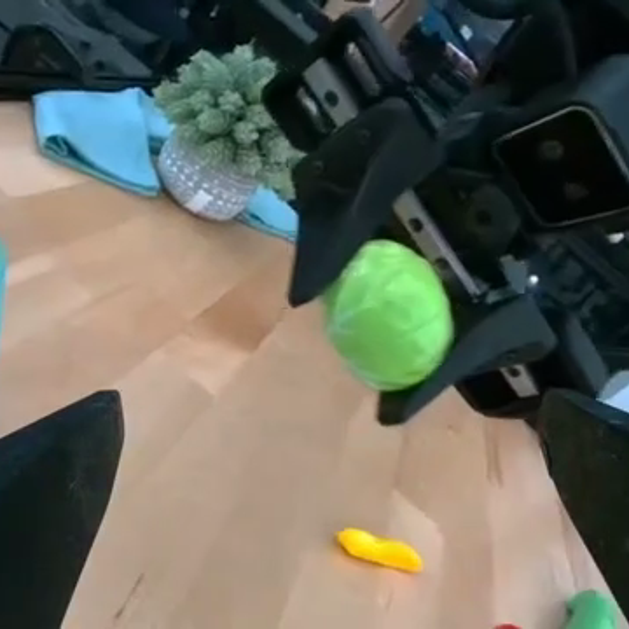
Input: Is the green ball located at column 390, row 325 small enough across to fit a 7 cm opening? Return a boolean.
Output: True
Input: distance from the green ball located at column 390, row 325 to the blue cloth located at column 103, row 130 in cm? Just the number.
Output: 40.7
